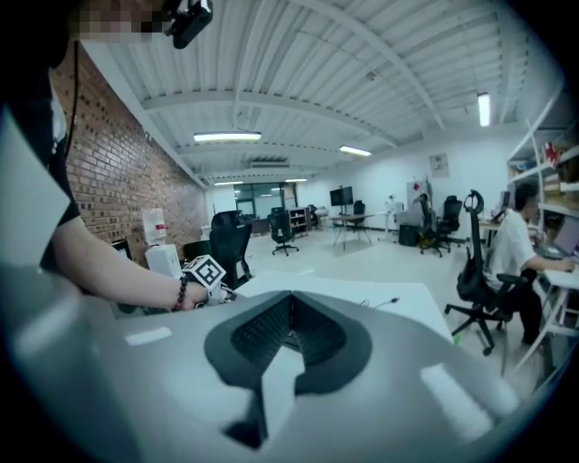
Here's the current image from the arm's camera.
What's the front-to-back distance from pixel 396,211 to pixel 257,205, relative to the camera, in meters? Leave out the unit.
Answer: 1.90
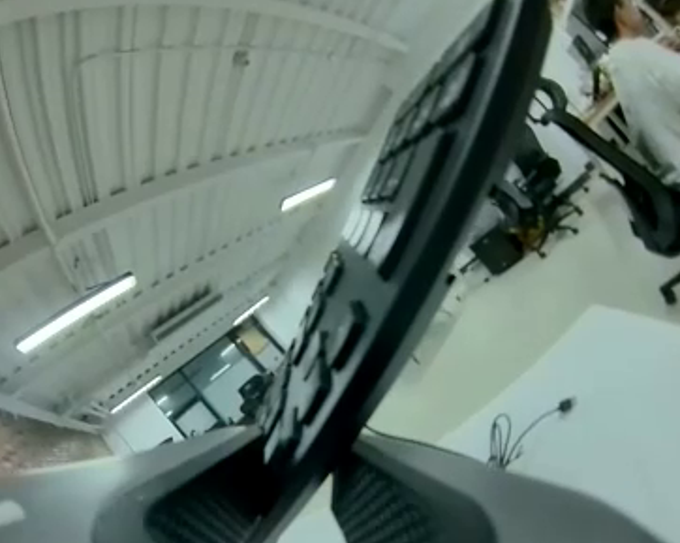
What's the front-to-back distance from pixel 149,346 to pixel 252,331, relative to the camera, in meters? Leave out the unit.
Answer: 1.17
